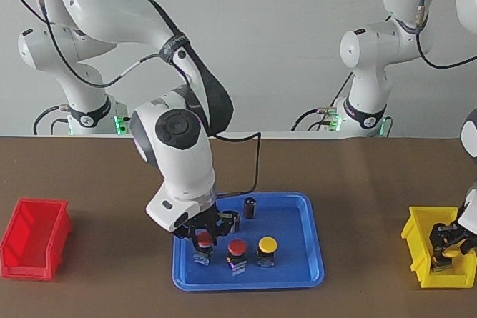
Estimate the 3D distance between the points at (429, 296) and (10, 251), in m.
0.922
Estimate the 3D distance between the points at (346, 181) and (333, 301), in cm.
35.7
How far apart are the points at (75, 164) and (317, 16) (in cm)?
105.0
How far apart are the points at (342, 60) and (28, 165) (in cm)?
87.1
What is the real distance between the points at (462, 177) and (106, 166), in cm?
95.1
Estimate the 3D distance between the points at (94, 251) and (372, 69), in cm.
84.3
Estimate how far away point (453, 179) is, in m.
1.168
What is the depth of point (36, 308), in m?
0.934
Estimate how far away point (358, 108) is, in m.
1.291
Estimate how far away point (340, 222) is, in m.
1.082
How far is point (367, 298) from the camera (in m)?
0.966
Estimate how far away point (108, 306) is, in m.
0.943
